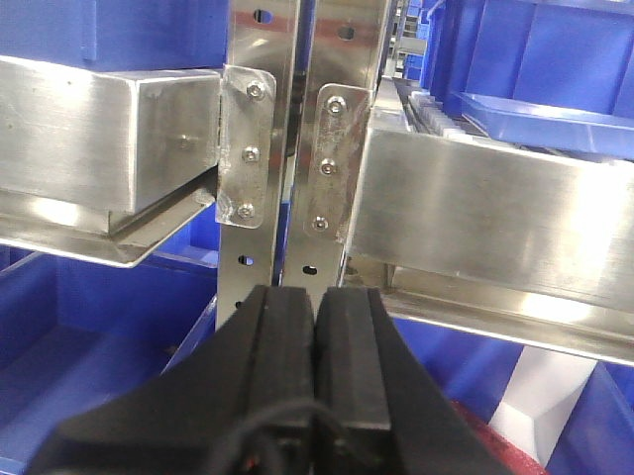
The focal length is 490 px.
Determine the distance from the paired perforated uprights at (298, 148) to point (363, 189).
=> 9.6 cm
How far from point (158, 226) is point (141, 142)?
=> 8.8 cm
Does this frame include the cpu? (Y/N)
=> N
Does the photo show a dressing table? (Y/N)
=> N
